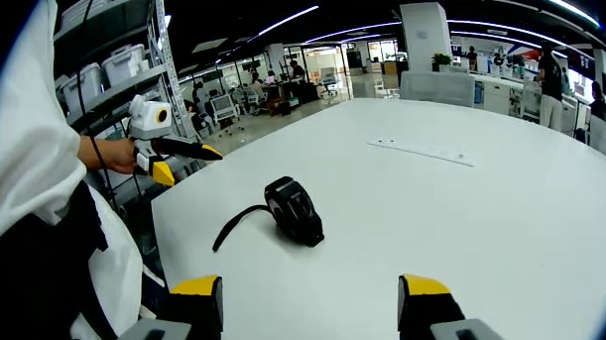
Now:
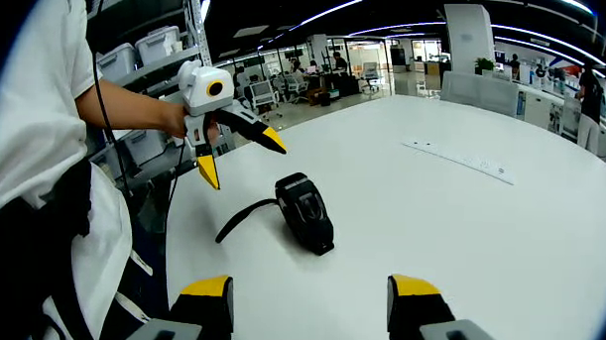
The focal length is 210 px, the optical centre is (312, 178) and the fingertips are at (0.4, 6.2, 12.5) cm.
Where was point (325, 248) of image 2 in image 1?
[317, 238]
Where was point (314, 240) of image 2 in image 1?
[307, 233]
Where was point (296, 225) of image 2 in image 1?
[287, 224]
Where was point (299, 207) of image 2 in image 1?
[291, 205]
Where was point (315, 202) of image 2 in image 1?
[305, 200]
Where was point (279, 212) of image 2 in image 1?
[268, 216]
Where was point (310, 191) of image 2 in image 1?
[299, 191]
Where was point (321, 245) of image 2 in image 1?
[314, 236]
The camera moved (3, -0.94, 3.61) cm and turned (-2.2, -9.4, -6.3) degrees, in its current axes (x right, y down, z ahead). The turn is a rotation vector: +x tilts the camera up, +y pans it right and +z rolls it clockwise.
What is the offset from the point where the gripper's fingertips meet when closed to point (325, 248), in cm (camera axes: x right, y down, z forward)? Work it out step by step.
Same point in image 1: (317, 238)
Lens distortion: small
Corrected for the turn = (317, 238) rotated by (2.2, 9.4, 6.3) degrees = (345, 232)
Parallax in x = 345 - 325 = 20 px
Pixels from centre = 345 - 312 = 33 px
Depth = (focal length * move right - pixels from centre * move ahead) / parallax = (210 * 3 - 33 * 3.61) / 20 = (630 - 119.13) / 20 = 510.87 / 20 = 25.5 cm
Right of the camera: about 1.7 cm
Down from the camera: about 8.8 cm
From the fingertips = (right, down, depth) - fingertips = (1.7, 8.8, 25.5) - (0.4, 6.2, 12.5) = (1.3, 2.6, 13.0) cm
Between the fingers? no
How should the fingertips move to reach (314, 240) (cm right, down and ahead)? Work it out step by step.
Same point in image 1: (307, 233)
Lens distortion: small
Corrected for the turn = (307, 233) rotated by (2.2, 9.4, 6.3) degrees = (336, 226)
Parallax in x = 336 - 314 = 22 px
Pixels from centre = 336 - 312 = 24 px
Depth = (focal length * move right - pixels from centre * move ahead) / parallax = (210 * 3 - 24 * 3.61) / 22 = (630 - 86.64) / 22 = 543.36 / 22 = 24.7 cm
Right of the camera: about 0.3 cm
Down from the camera: about 7.5 cm
From the fingertips = (right, down, depth) - fingertips = (0.3, 7.5, 24.7) - (0.4, 6.2, 12.5) = (-0.1, 1.3, 12.2) cm
Between the fingers? no
